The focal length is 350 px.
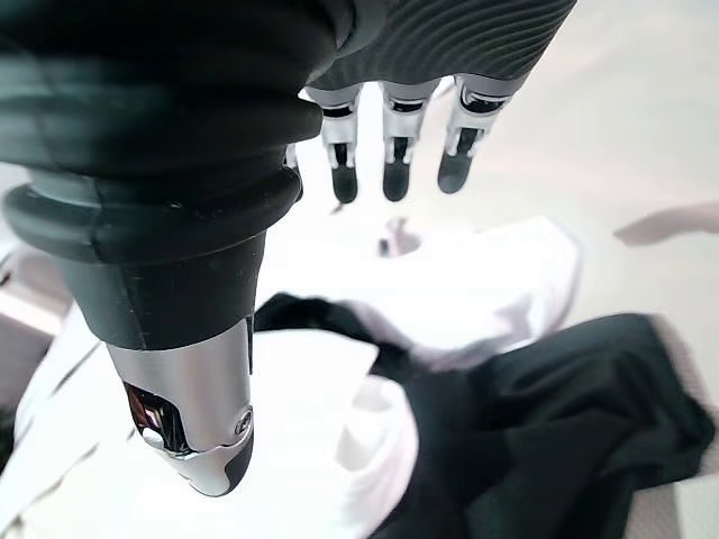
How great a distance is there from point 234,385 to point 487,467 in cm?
13.9

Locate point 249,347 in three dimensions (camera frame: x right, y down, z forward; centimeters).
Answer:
(-2.2, 1.4, 8.5)

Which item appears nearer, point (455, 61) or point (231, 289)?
point (231, 289)

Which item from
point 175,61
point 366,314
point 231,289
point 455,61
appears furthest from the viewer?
point 366,314

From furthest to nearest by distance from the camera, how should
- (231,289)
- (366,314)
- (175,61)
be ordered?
(366,314) > (231,289) > (175,61)

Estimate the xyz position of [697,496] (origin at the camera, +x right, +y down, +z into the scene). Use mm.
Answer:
(169, 100, 166)

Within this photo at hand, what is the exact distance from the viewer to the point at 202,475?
0.092m

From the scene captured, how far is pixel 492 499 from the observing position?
0.158 metres

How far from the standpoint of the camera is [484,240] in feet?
0.915

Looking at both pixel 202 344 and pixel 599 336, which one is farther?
pixel 599 336

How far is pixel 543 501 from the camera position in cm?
15.4

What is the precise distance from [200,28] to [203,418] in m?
0.075

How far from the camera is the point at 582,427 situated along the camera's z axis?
175 millimetres

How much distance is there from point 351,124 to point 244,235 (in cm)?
10.0

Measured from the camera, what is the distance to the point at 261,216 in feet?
0.210

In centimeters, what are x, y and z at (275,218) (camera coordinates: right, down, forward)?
(-1.3, -1.3, 6.9)

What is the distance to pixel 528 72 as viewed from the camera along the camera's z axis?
0.334 feet

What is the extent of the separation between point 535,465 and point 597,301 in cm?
11.2

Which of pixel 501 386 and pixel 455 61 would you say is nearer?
pixel 455 61

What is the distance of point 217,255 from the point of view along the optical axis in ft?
0.203

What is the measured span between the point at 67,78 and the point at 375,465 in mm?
155

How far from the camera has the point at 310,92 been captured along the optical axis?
0.109 metres

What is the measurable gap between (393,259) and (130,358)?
0.919ft
